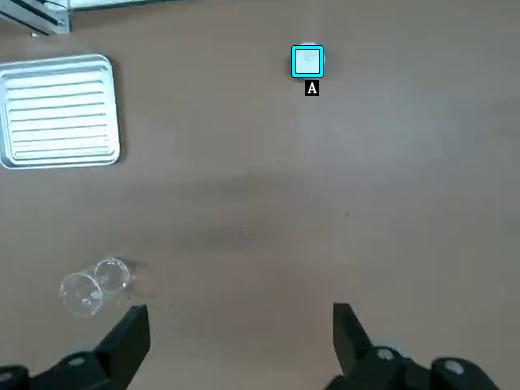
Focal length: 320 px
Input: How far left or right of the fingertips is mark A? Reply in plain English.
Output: Approximately 0.081 m right.
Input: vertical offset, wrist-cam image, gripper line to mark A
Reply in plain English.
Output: I'd say 0.226 m up.
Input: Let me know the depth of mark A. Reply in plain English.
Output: Somewhere near 0.492 m.
